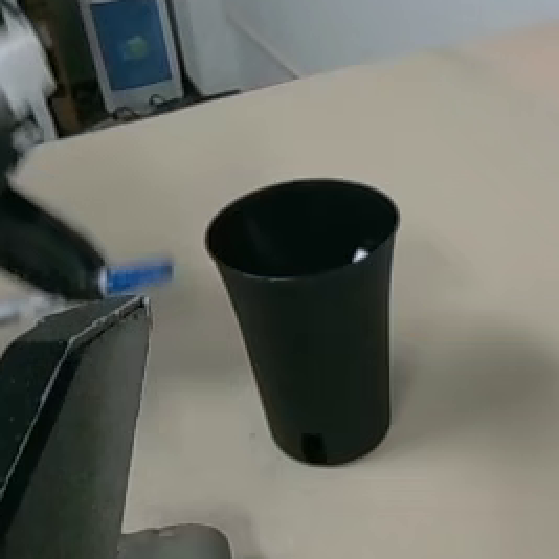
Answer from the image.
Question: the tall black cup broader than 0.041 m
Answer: yes

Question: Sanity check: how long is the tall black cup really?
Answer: ~0.123 m

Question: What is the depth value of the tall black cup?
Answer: ~0.375 m

